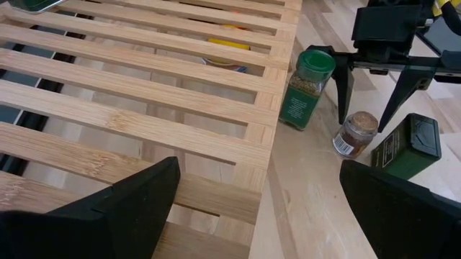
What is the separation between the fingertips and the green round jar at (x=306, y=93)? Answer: 20.9 centimetres
